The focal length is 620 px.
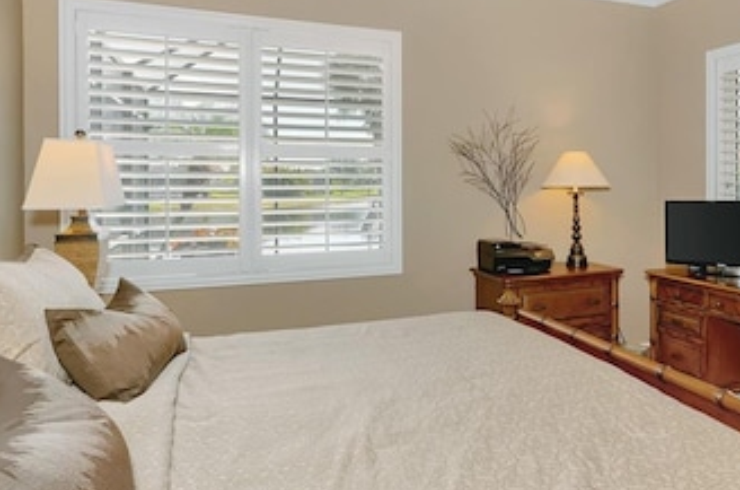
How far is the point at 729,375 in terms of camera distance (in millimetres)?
3319

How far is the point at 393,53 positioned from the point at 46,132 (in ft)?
6.30

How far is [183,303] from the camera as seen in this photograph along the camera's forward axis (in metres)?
3.73

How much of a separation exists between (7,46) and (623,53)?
12.3ft

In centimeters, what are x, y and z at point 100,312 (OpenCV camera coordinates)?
(-76, 18, 201)

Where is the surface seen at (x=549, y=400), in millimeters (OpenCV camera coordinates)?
(499, 421, 1670)

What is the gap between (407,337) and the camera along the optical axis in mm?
2391

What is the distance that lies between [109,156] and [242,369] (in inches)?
50.4

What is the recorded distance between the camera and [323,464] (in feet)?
4.67

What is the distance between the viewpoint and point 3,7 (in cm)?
315

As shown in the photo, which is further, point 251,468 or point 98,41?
point 98,41

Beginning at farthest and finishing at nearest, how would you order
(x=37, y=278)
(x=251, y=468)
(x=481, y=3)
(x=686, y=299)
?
(x=481, y=3)
(x=686, y=299)
(x=37, y=278)
(x=251, y=468)

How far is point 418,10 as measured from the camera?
3.88 meters

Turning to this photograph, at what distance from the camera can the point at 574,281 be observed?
366cm

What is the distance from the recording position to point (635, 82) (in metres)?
4.29

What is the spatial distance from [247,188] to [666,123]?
300cm

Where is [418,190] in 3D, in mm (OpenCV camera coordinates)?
(337, -360, 3977)

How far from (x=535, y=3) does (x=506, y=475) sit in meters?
3.63

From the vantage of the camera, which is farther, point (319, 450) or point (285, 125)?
point (285, 125)

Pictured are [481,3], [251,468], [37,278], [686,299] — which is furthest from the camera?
[481,3]

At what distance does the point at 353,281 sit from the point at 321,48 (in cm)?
143

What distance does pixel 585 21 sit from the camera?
164 inches

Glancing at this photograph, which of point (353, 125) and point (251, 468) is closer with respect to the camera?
point (251, 468)
